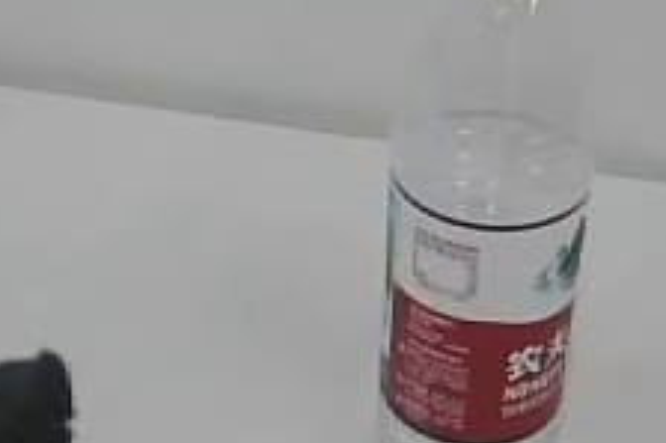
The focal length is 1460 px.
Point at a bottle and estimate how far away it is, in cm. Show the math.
Location: (489, 150)
Opposite edges: (391, 185), (587, 193)
Size in pixels = √((587 - 391)² + (193 - 185)²) = 196 px
True size ≈ 5.8 cm
Distance = focal length · true size / size in pixels = 1460 · 5.8 / 196 = 43.2 cm
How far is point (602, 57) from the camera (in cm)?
66.9
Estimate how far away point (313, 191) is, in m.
0.646
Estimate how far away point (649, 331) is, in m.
0.579
